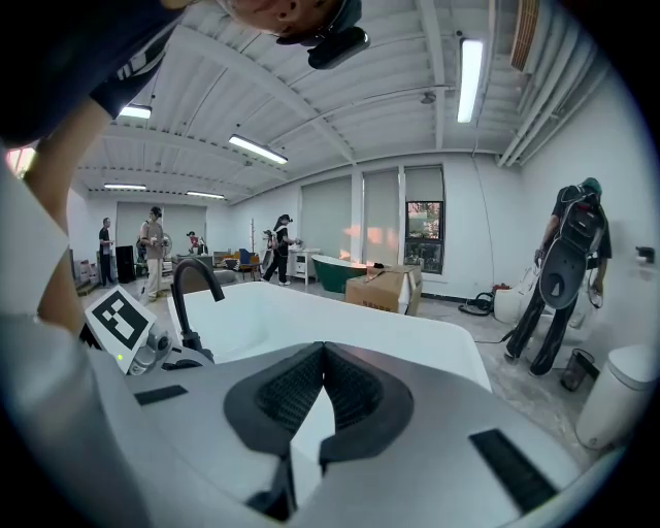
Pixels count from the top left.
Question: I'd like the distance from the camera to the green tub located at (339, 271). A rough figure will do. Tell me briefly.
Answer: Looks like 2.8 metres.

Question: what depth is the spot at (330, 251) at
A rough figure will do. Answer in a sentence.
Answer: I'd estimate 3.7 metres.

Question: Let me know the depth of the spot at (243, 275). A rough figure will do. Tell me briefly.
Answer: 4.2 metres or so.

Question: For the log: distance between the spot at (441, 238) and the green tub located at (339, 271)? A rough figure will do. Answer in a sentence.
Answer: I'd say 2.0 metres.

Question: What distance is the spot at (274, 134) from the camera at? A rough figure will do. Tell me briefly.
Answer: 2.2 metres from the camera.

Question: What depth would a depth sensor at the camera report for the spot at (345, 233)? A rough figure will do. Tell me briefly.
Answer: Roughly 3.5 metres from the viewpoint.

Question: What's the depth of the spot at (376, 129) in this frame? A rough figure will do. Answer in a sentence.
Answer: It's about 2.0 metres away.

